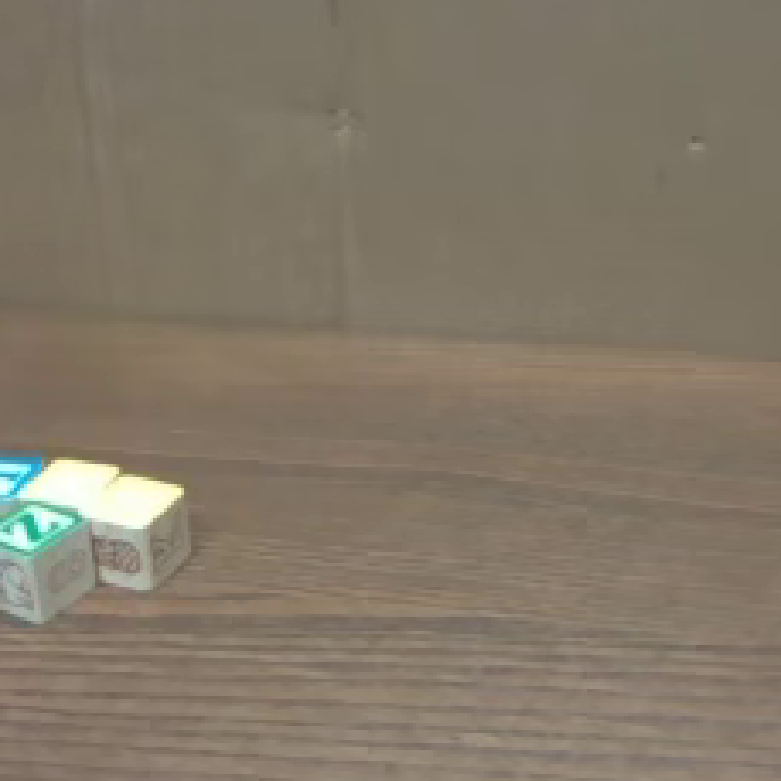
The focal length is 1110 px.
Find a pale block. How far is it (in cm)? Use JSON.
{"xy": [35, 578], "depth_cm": 39.8}
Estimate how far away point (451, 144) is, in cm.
59.3
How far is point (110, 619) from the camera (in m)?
0.409
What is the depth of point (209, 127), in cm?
61.3
